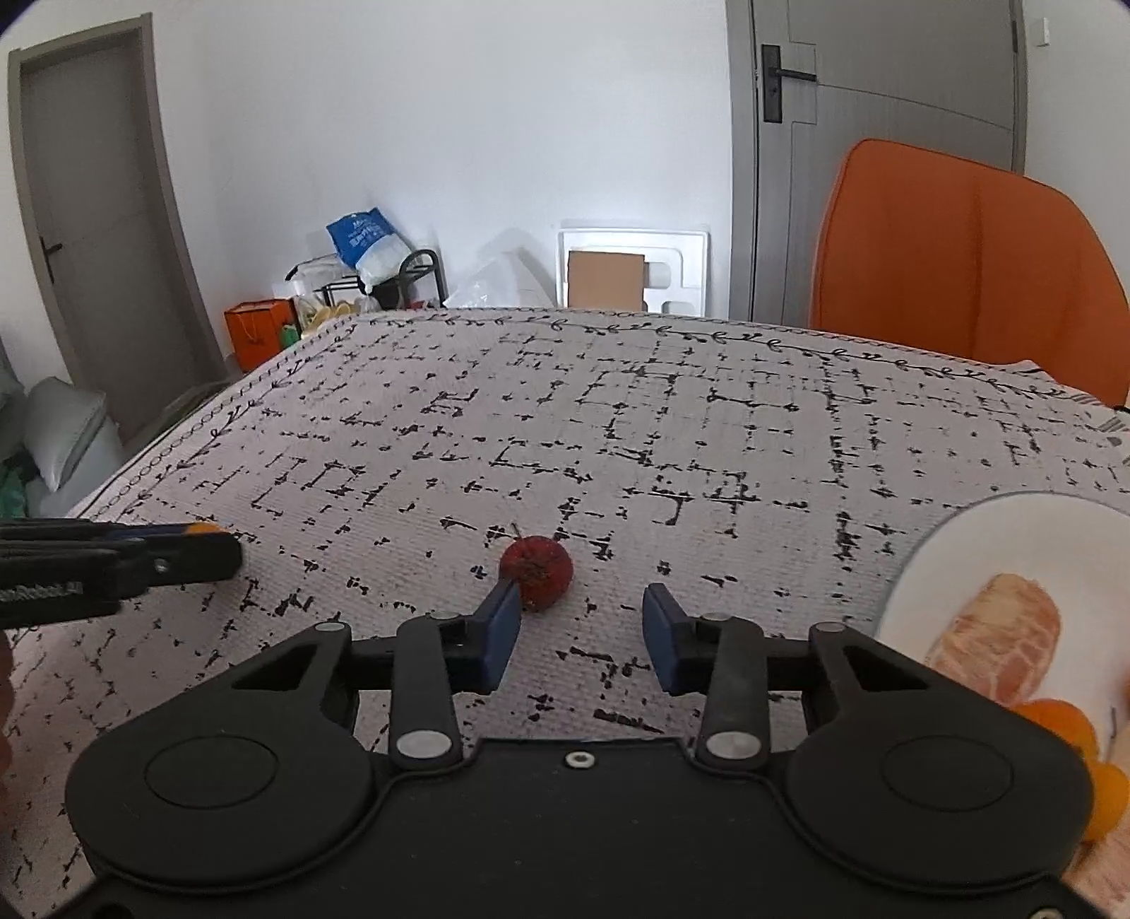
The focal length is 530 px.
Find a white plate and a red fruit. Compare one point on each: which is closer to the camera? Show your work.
White plate: pixel (974, 543), depth: about 13.7 cm
Red fruit: pixel (539, 563), depth: about 17.0 cm
Compare the depths: 13.7 < 17.0
Closer: white plate
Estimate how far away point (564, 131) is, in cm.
135.0
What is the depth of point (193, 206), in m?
1.76
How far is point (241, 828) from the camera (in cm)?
3.5
